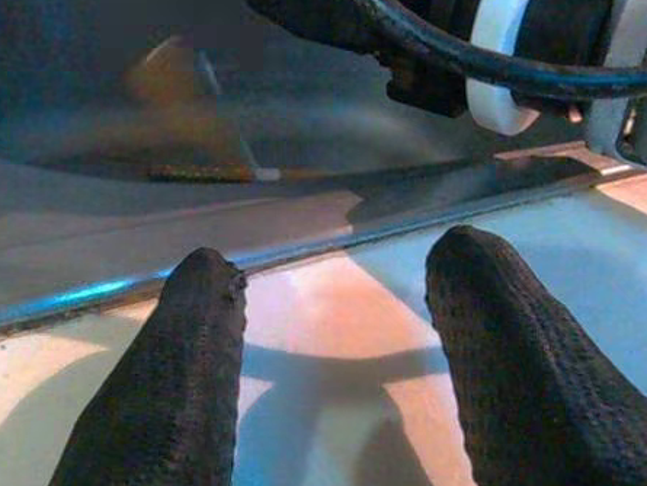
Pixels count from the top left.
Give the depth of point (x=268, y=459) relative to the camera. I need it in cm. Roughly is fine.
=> About 10 centimetres from the camera.
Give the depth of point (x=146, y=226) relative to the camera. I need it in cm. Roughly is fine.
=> About 12 centimetres from the camera.
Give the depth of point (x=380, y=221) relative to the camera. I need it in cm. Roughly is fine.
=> About 15 centimetres from the camera.
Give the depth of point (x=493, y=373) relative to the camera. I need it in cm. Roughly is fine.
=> About 7 centimetres from the camera.
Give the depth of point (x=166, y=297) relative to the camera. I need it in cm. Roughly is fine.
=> About 8 centimetres from the camera.
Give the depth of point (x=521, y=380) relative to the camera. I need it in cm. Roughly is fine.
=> About 7 centimetres from the camera.
